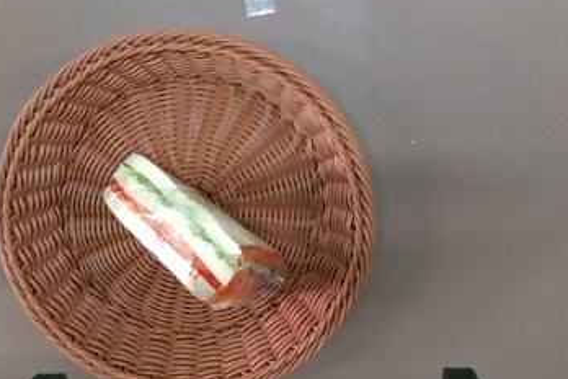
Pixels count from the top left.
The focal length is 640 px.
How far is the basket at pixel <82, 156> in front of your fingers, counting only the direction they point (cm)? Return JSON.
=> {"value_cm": 36.4}
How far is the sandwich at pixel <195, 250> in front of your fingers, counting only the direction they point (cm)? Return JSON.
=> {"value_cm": 26.9}
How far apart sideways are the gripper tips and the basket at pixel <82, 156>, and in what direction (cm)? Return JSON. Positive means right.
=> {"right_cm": -16.5}
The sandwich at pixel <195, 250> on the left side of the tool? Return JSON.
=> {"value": true}
